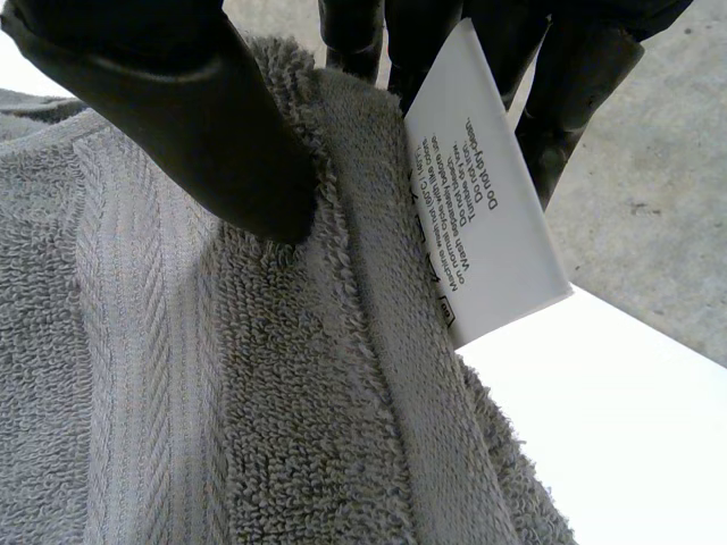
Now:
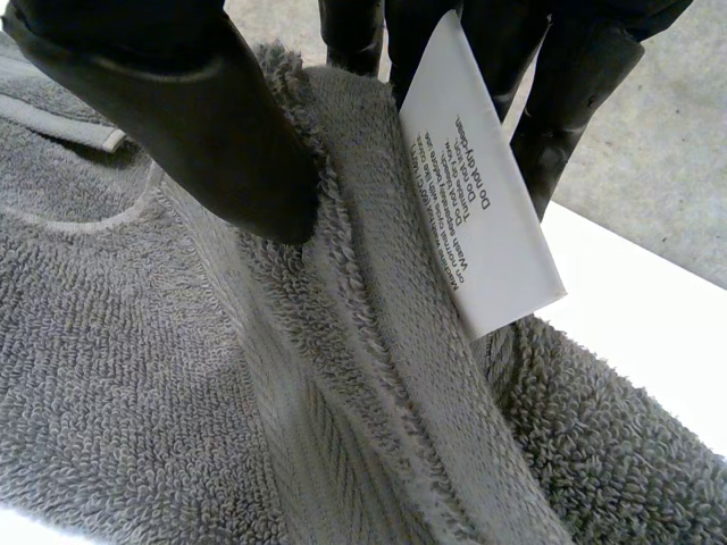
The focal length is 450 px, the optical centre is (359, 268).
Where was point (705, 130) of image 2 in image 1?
[610, 164]
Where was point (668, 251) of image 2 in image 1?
[581, 279]
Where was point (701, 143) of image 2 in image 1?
[606, 176]
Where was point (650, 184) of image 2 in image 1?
[563, 214]
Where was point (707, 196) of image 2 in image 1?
[613, 227]
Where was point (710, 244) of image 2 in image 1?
[618, 273]
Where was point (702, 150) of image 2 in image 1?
[607, 183]
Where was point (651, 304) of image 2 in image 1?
[560, 336]
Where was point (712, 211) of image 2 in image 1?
[619, 242]
